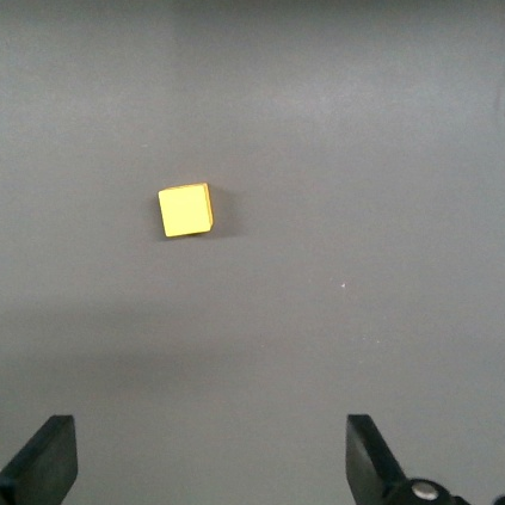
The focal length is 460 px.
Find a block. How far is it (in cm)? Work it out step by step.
Position in the image: (185, 205)
Edge pixels: (161, 213), (211, 206)
Span in pixels = sqrt((211 - 161)^2 + (213 - 206)^2) = 50 px
Actual span: about 5.5 cm
Distance = focal length * actual span / span in pixels = 460 * 5.5 / 50 = 50.6 cm
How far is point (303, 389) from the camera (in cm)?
59.9
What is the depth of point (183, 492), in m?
0.632
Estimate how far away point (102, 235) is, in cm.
55.8
